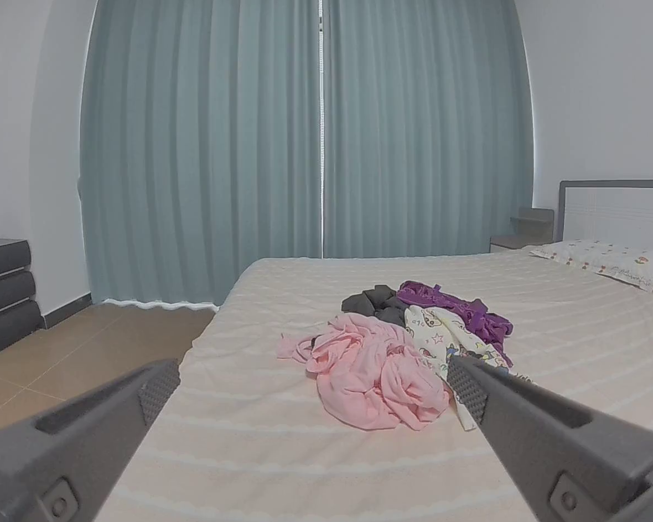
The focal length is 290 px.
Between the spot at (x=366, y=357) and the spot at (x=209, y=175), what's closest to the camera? the spot at (x=366, y=357)
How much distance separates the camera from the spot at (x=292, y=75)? 1.52 m
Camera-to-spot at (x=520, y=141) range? 1.79 m
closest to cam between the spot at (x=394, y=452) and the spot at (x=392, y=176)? the spot at (x=394, y=452)
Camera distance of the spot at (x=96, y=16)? 1.22 m
